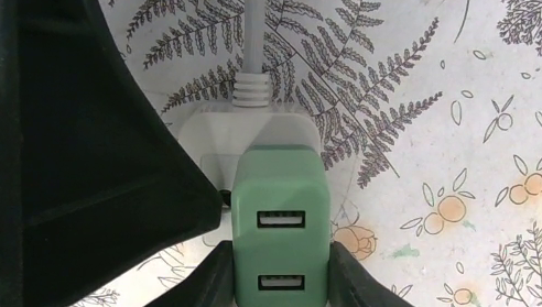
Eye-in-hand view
Estimate the camera's range to the spot at <445, 26>. [centimetres]
=> 19 centimetres.
Let me know how far beyond the spot at <242, 203> the spot at <142, 21> sits along the viewing direction. [centimetres]
=> 6 centimetres.
Please identify which of the spot at <353, 163> and the spot at <78, 40> is nearest the camera.
=> The spot at <78, 40>.
The spot at <476, 99> — depth? [centimetres]
=> 19 centimetres.
How far would I have to move to get from the spot at <419, 178> to the spot at <242, 203> in a straight line? [centimetres]
=> 10 centimetres.
Range to the spot at <419, 178>? [centimetres]
=> 20 centimetres.
In the actual world, the spot at <353, 163> is how far from the spot at <476, 99>? [centimetres]
=> 6 centimetres.
